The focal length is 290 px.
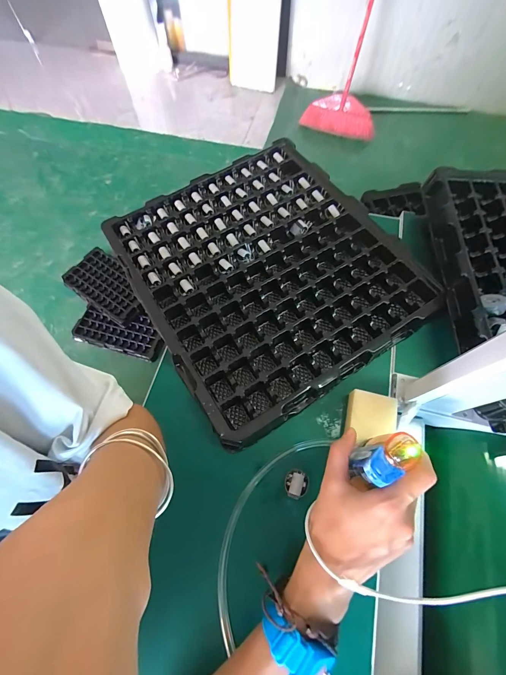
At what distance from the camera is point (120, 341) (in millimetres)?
1202

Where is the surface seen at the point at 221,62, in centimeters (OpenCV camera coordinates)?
(-22.4, -196.4, 208.6)

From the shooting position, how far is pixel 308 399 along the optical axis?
360 mm

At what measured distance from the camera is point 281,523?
0.313 meters

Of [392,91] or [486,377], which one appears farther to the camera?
[392,91]

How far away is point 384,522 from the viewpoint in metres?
0.233

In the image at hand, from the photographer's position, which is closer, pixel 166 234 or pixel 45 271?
pixel 166 234

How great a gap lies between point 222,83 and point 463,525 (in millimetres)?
2617

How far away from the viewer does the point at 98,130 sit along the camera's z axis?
182.6cm

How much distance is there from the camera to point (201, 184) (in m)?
0.487

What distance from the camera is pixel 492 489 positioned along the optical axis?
0.355m

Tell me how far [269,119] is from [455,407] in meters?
2.072

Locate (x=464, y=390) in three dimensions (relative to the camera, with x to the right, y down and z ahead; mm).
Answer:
(201, 50, 277)

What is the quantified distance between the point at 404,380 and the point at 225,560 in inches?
11.36

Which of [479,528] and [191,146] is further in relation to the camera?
[191,146]

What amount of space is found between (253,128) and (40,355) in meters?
2.097

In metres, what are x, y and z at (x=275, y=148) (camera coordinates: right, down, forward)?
(0.039, -0.330, 0.508)

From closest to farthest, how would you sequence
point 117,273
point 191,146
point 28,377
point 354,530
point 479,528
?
point 28,377 → point 354,530 → point 479,528 → point 117,273 → point 191,146

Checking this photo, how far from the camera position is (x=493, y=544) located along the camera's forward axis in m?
0.328

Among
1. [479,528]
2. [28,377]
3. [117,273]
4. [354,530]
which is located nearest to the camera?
[28,377]

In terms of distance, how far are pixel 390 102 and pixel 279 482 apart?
2395mm

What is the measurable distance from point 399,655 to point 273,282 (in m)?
0.421

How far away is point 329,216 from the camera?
1.499 ft
